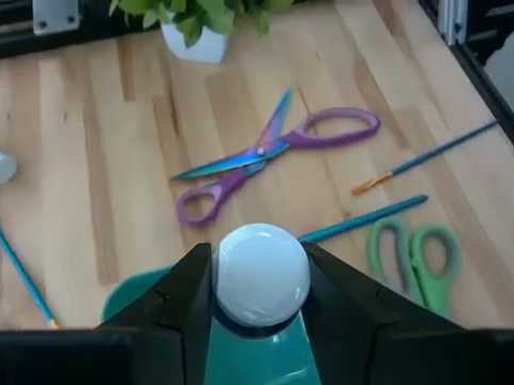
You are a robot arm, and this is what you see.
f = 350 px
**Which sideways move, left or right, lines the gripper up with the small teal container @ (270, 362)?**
right

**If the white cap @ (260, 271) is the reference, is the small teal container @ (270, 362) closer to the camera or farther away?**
farther

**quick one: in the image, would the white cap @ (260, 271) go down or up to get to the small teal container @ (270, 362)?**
down

